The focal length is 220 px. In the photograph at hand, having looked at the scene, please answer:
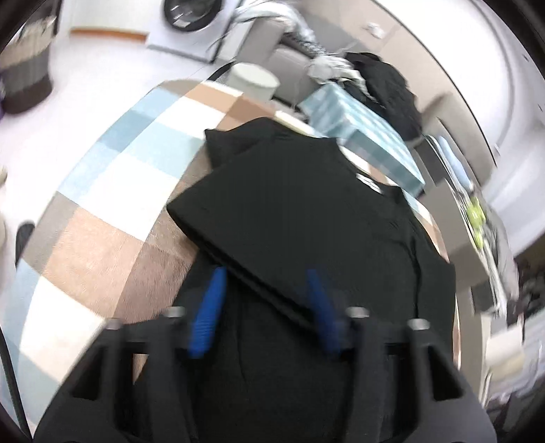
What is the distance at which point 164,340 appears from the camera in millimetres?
60

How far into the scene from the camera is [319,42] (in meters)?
1.44

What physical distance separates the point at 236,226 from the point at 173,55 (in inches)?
78.51

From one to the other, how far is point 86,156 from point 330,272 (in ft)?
0.85

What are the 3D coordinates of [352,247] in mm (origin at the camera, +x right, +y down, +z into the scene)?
(89, 30, 229)

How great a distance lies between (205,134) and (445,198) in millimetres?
1242

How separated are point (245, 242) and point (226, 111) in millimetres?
201

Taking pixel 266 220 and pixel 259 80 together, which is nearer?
pixel 266 220

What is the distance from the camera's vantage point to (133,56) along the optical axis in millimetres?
1071

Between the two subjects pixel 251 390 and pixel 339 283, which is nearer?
pixel 251 390

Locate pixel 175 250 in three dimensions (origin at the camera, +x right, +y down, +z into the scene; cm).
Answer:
(-7.3, 2.2, 14.9)

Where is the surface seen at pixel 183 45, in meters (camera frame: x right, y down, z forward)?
(-0.740, -1.497, 1.256)

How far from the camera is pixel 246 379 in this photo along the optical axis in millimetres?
121

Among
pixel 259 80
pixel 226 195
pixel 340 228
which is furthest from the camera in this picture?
pixel 259 80

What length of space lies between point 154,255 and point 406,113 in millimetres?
1979

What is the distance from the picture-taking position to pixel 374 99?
1363mm

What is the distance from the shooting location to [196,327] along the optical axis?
0.238 ft

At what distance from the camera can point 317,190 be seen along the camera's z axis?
243 mm

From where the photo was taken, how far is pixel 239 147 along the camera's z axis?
0.23m

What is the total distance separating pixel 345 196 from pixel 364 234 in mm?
56

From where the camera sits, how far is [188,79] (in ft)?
0.89

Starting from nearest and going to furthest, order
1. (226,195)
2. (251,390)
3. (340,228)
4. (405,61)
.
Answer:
(251,390), (226,195), (340,228), (405,61)

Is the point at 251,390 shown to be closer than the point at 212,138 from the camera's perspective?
Yes
